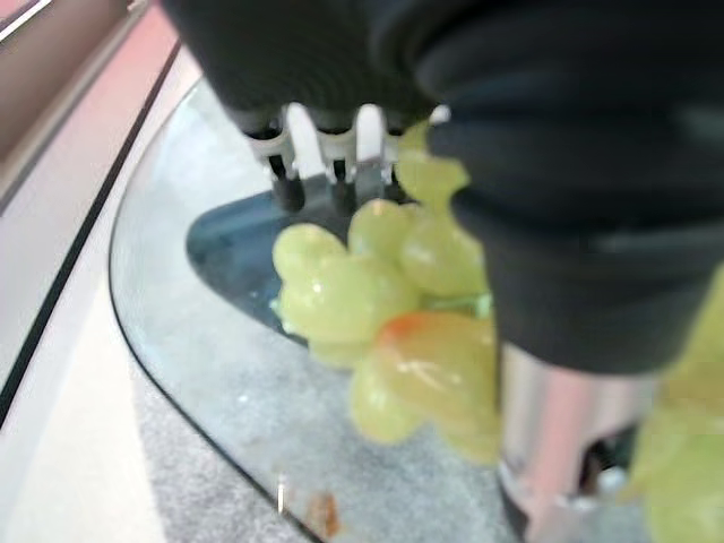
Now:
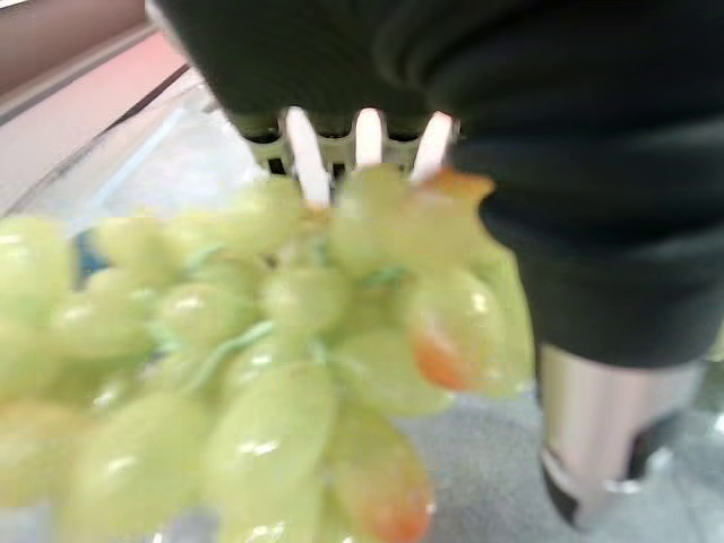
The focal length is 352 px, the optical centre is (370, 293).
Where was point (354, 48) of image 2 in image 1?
on the gripper
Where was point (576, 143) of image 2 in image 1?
on the gripper
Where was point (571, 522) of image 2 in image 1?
on the gripper
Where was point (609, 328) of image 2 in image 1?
on the gripper
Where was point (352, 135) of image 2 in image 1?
on the gripper
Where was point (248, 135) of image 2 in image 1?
on the gripper
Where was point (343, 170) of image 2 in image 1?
on the gripper
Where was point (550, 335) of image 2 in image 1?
on the gripper
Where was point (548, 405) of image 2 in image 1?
on the gripper
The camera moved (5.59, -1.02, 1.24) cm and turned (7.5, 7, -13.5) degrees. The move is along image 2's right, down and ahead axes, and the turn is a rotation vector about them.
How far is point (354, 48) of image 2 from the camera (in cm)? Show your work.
In image 1: it moves with the camera, so can't triangulate
Depth ≈ 6.5 cm
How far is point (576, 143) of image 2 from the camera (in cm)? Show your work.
In image 1: it moves with the camera, so can't triangulate
Depth ≈ 4.7 cm
